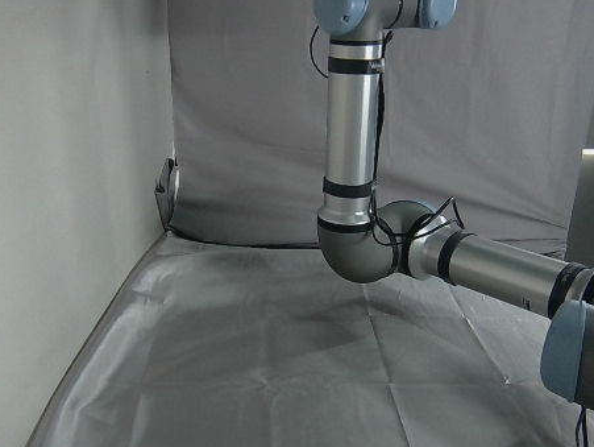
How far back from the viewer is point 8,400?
2.165 ft

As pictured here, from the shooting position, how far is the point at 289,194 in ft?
4.727

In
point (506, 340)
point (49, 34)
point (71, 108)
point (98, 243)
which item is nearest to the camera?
point (49, 34)

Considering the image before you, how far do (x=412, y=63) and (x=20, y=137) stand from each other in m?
0.901

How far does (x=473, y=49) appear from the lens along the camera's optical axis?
52.35 inches

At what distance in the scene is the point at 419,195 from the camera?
142.5 cm

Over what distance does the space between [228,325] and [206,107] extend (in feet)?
1.905

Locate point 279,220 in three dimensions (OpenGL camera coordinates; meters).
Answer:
(-0.041, 0.006, -1.434)

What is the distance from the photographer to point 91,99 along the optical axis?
0.901 m

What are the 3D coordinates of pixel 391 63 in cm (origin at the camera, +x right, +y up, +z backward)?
(20.6, 34.6, -134.3)

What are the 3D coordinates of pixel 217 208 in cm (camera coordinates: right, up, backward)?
(-18.7, 3.4, -143.6)

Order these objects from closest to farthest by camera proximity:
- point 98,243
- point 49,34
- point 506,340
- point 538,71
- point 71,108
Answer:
1. point 49,34
2. point 71,108
3. point 98,243
4. point 506,340
5. point 538,71

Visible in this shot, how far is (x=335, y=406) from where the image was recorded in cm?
84.6

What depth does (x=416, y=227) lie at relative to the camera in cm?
101.4

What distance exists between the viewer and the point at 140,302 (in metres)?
1.037

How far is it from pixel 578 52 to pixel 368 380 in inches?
34.78

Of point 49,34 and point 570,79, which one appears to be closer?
point 49,34

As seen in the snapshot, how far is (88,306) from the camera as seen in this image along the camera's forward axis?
899 mm

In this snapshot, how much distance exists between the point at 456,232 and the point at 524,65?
0.536m

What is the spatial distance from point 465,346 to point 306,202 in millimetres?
559

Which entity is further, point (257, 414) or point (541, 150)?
point (541, 150)

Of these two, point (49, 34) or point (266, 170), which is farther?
point (266, 170)

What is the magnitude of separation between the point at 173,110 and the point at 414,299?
69.5 cm
